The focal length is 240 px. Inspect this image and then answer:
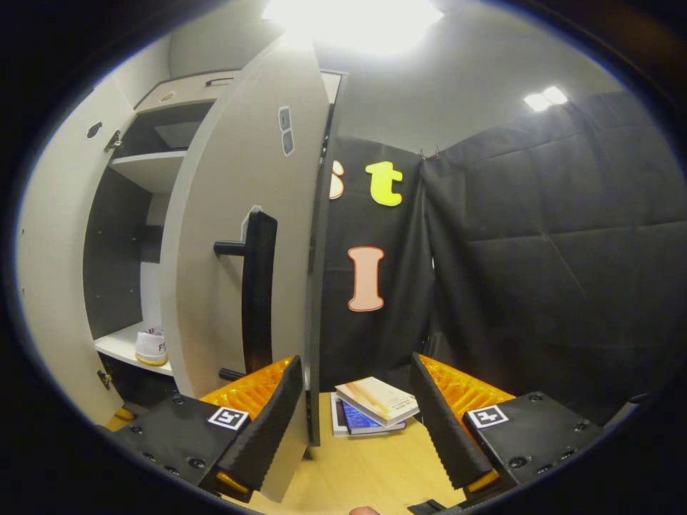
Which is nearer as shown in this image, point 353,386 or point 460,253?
point 353,386

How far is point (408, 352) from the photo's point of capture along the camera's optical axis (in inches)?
38.75

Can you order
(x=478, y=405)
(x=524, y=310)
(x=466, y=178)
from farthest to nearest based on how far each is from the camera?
(x=466, y=178), (x=524, y=310), (x=478, y=405)

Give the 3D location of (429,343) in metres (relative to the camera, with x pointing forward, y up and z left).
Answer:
(0.974, -0.470, -0.410)

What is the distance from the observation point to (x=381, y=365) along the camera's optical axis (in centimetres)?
97.3

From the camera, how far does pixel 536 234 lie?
0.510m

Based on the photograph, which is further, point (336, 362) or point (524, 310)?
point (336, 362)

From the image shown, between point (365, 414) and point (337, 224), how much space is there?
0.843 m

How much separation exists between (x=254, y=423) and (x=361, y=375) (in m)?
1.052

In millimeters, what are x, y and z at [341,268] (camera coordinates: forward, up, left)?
(977, -54, 8)

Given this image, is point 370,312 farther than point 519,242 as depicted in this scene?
Yes

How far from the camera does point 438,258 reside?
97.6 centimetres

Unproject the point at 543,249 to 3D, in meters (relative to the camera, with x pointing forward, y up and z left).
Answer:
(0.480, 0.030, -0.581)

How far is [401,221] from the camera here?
1.075 metres

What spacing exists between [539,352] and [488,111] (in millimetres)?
1166

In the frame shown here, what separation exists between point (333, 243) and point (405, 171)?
60.7 cm

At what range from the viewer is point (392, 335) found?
995 mm

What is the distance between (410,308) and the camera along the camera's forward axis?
1.011 m

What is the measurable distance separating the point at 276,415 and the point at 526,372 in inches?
30.98

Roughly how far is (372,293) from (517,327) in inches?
24.57

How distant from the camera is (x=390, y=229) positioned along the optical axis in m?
1.055

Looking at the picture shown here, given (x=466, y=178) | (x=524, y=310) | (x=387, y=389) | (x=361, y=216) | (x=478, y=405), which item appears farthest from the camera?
(x=361, y=216)

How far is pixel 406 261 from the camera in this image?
3.414 ft
